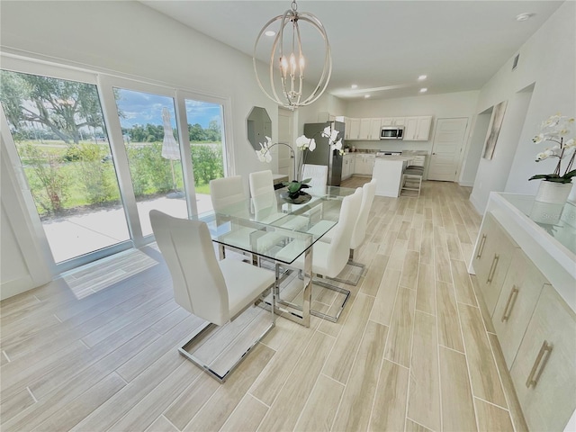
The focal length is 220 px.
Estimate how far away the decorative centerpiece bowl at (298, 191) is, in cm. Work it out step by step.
Opposite edges: (281, 196), (311, 196)
Physical size ≈ 32.8 cm
Apparent size = 311 − 281 = 30 px
Depth = focal length × physical size / apparent size = 220 × 32.8 / 30 = 240.5 cm
